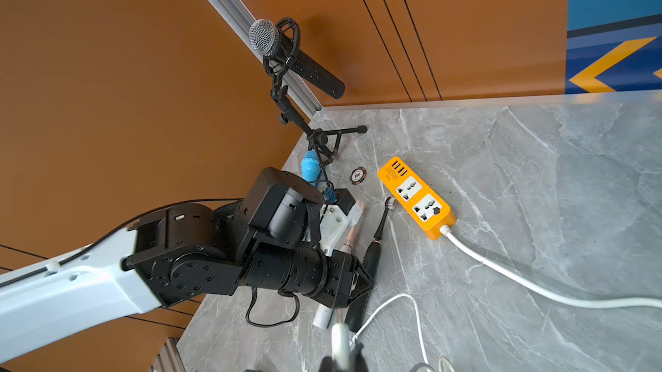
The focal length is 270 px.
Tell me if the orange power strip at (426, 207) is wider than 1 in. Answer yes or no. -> yes
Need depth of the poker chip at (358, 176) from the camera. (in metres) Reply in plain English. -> In camera coordinates, the poker chip at (358, 176) has a depth of 0.558 m.
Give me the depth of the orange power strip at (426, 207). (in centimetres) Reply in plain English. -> Measured from the camera, the orange power strip at (426, 207) is 39.8 cm away.
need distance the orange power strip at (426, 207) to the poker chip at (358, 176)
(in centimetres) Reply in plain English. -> Going straight from the orange power strip at (426, 207) to the poker chip at (358, 176) covers 19.8 cm.
